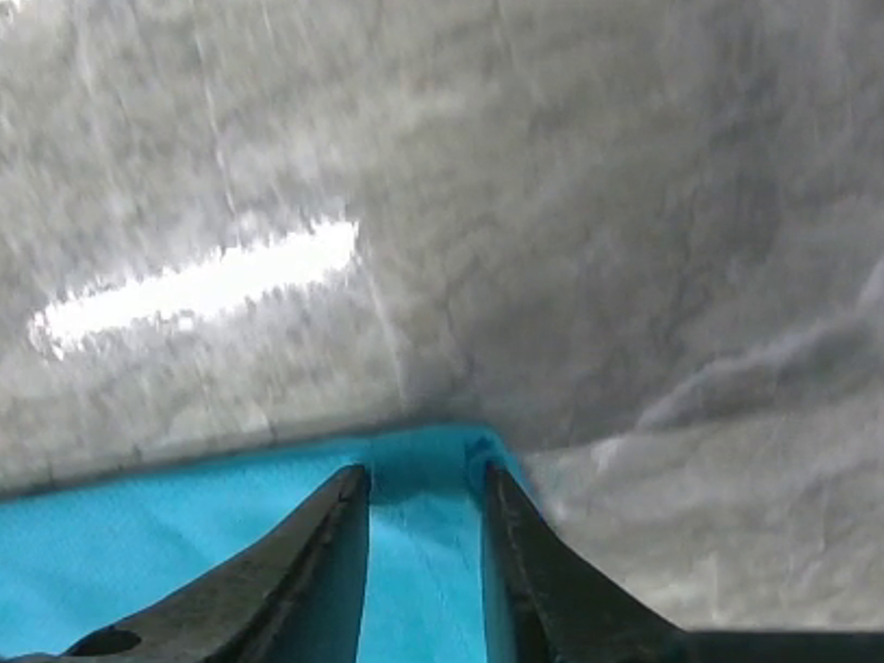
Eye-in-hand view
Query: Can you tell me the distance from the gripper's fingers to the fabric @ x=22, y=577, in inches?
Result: About 3.8 in from the fabric @ x=22, y=577.
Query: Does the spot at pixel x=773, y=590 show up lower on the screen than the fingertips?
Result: Yes.
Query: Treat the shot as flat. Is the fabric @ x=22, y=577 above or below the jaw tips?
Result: In the shot, the fabric @ x=22, y=577 is below the jaw tips.
